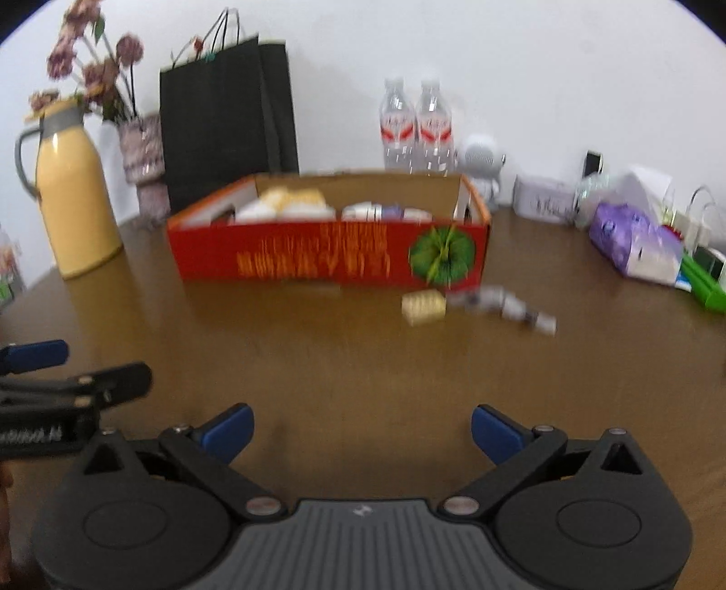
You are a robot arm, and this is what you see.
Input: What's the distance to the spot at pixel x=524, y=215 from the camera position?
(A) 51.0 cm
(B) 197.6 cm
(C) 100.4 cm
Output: A
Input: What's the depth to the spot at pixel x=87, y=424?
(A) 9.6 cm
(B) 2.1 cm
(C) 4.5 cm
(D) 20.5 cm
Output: A
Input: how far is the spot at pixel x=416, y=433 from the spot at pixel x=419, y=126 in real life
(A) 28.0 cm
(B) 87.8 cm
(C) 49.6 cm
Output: C
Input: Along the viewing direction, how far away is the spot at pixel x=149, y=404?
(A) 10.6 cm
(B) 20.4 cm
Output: B
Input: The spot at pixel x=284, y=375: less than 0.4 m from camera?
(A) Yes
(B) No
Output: A
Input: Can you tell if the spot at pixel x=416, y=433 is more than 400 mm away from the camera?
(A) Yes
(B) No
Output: B
